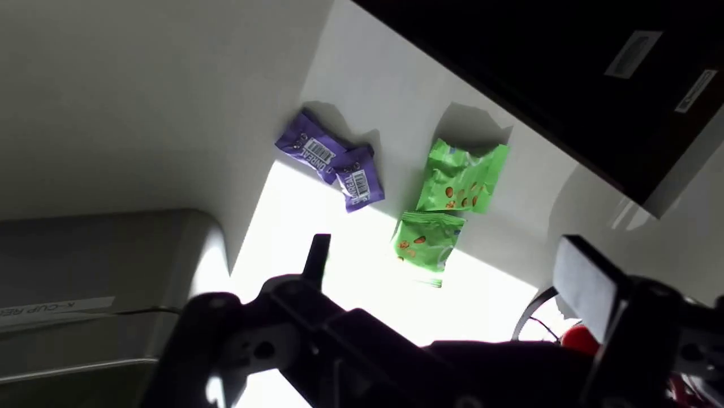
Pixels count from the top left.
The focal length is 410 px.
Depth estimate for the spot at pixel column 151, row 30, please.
35.4 centimetres.
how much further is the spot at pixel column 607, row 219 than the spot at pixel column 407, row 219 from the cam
10.5 centimetres.
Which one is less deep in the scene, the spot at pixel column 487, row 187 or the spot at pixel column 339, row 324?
The spot at pixel column 339, row 324.
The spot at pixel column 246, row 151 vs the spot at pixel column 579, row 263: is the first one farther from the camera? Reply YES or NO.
YES.
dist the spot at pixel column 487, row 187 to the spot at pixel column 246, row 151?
28.1 centimetres.
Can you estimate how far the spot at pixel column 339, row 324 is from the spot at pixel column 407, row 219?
38.4 centimetres.
